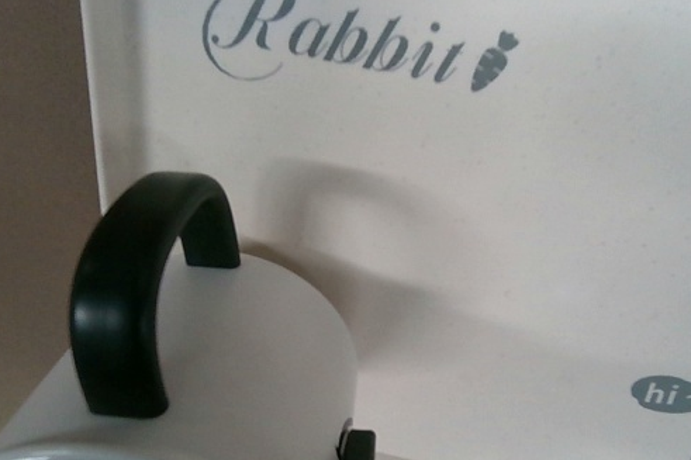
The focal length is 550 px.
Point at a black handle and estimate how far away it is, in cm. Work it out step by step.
Position in the image: (168, 206)
Opposite edges: (87, 405), (202, 174)
Apparent size = √((202 − 87)² + (405 − 174)²) = 258 px
Real size ≈ 5.4 cm
Distance = focal length × real size / apparent size = 550 × 5.4 / 258 = 11.5 cm
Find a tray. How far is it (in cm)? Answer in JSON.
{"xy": [528, 148], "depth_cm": 15.6}
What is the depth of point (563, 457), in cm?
21.3
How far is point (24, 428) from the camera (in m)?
0.11
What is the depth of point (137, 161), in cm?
17.9
